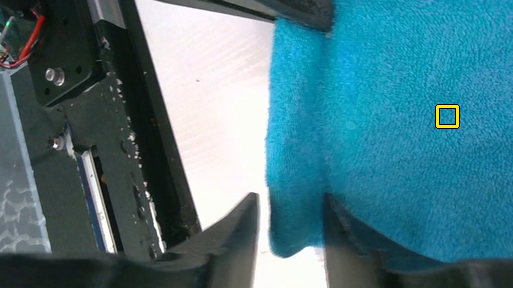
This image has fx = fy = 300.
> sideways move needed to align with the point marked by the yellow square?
7.0 cm to the right.
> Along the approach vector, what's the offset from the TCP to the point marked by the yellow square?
About 1.7 cm.
